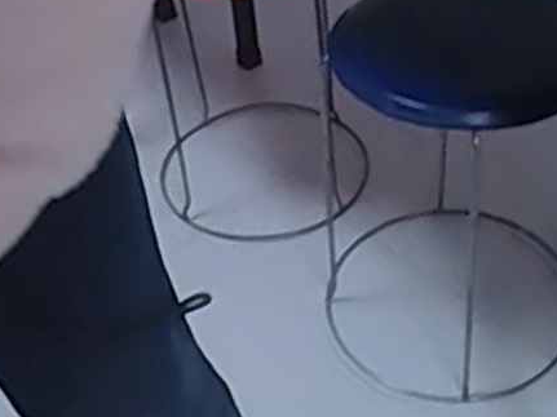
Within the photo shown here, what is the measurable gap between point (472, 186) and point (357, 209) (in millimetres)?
241

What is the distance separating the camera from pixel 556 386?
3.640 feet

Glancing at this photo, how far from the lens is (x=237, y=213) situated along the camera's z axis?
1.401 metres

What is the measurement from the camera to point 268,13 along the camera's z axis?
70.00 inches

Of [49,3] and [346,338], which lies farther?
[346,338]

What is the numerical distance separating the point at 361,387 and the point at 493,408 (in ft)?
0.623

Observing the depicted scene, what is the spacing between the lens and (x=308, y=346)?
1301 mm

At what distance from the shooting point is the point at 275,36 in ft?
5.861

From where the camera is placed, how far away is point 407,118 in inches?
36.10

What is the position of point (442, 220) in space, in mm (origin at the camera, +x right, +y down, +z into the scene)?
(241, 17, 1346)

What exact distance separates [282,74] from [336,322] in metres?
0.624

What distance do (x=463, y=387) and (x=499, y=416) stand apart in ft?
0.220

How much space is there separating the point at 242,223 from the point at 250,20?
51.5 cm

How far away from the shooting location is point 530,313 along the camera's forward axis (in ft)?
4.624

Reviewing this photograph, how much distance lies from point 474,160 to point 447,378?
32.1 cm

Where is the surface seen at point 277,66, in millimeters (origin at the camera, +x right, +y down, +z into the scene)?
(0, -270, 1798)

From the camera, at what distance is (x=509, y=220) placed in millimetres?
1403

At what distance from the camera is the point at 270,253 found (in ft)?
4.428

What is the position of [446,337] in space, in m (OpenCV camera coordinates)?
(0.230, 0.177, 1.248)
